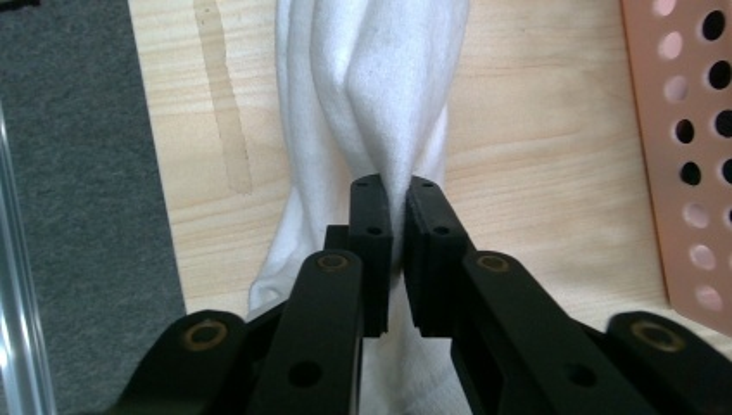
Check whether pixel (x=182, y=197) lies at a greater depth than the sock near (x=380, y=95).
yes
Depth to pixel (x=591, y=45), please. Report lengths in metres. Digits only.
0.152
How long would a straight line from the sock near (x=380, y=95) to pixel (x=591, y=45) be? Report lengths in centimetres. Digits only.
11.0
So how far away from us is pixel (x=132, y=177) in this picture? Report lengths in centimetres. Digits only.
78.9
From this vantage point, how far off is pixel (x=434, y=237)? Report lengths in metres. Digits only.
0.080
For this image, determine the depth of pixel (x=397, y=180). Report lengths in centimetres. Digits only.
10.2
